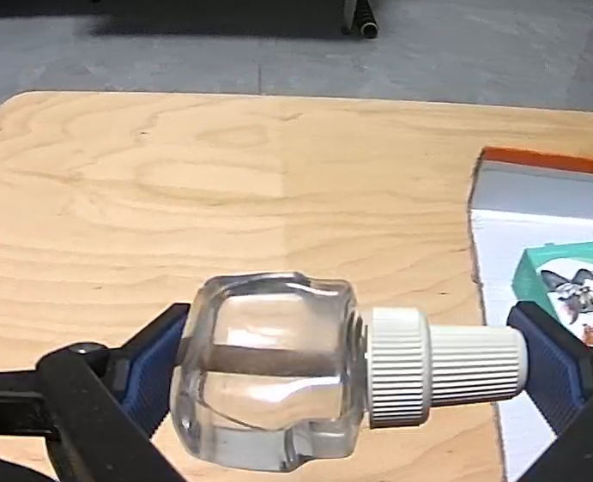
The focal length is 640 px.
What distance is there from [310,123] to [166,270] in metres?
0.166

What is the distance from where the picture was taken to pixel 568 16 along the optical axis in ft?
4.991

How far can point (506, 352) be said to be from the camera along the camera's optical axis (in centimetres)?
12.6

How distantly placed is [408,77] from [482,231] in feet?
3.040

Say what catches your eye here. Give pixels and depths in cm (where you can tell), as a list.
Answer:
- glass bottle (272, 373)
- bench (186, 184): 39.6 cm

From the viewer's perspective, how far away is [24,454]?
25.8cm

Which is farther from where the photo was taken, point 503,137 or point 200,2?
point 200,2

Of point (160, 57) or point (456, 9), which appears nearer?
point (160, 57)

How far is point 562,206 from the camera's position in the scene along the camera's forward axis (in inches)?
14.93

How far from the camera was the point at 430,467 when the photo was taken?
269mm

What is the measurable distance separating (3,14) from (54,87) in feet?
1.240

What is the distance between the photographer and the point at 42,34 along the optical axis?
1270mm

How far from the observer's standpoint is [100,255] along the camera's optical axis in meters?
0.350

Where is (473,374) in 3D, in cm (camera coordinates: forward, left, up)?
(12.5, -3.5, -2.8)

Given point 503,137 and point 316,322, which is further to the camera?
point 503,137

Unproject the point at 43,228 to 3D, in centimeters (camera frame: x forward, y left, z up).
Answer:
(36.0, 15.0, 0.5)

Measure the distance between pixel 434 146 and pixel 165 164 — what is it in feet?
0.606

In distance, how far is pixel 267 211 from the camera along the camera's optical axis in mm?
382
